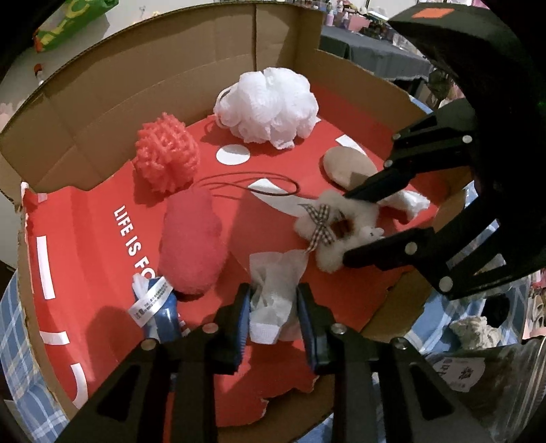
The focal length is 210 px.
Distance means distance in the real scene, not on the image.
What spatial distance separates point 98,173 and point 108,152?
2.7 cm

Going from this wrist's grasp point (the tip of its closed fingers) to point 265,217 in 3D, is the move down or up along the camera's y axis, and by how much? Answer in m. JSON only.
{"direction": "up", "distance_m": 0.049}

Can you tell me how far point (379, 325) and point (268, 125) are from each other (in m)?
0.174

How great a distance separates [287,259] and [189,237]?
60 mm

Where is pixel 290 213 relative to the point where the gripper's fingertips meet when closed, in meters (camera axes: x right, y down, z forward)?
(0.013, -0.052, 0.029)

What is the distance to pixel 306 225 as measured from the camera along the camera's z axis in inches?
5.69

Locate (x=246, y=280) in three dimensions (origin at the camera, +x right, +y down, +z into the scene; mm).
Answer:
(-18, 29, 136)

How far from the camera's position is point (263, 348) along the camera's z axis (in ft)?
0.385

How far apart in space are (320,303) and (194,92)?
232 millimetres

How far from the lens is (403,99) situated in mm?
149

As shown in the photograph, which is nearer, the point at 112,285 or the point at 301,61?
the point at 112,285

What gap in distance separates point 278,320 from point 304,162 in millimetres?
143

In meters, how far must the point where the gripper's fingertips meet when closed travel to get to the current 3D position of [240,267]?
0.028

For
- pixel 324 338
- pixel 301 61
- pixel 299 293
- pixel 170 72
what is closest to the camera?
pixel 324 338

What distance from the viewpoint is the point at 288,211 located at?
0.525 feet

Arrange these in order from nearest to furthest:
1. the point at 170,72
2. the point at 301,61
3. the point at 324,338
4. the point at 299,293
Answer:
the point at 324,338 < the point at 299,293 < the point at 170,72 < the point at 301,61

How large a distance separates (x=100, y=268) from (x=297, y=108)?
21.4 cm

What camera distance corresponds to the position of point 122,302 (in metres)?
0.121

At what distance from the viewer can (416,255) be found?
85 mm

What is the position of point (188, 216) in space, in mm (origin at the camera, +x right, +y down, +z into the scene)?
(-52, -12, 120)

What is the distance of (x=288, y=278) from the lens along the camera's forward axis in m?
0.120

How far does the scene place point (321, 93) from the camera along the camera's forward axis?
219 millimetres

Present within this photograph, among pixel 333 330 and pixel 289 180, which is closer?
pixel 333 330

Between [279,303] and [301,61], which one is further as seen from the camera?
[301,61]

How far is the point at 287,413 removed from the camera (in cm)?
8.2

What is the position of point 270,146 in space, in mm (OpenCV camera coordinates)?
(-3, -90, 194)

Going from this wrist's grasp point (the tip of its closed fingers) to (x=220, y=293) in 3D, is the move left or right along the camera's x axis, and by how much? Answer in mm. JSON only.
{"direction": "left", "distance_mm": 35}
